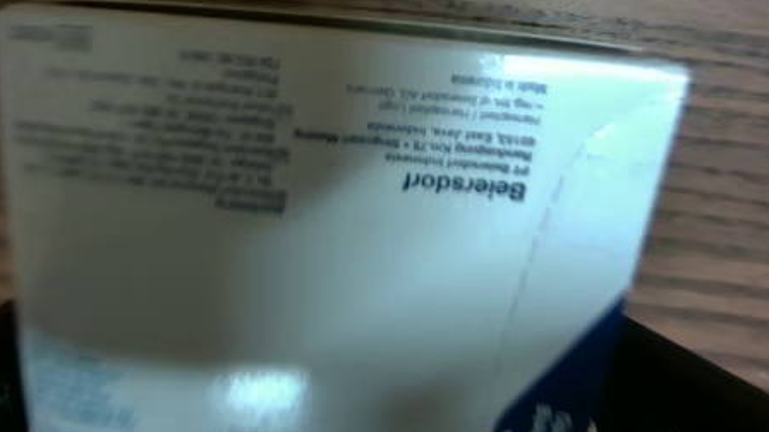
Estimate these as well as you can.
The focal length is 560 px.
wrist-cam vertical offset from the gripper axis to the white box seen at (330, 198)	4 centimetres up
